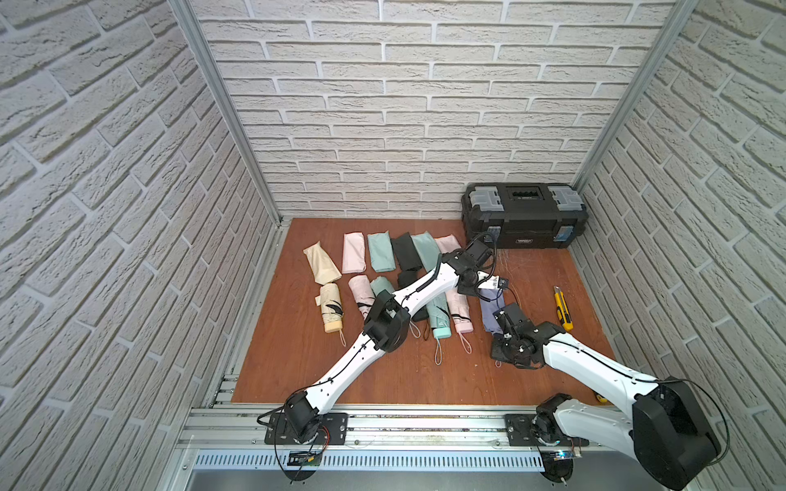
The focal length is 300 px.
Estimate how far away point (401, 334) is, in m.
0.666
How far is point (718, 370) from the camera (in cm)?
63.4
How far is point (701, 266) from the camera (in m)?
0.666
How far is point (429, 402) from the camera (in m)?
0.803
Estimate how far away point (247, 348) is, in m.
0.894
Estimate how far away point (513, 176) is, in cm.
113.0
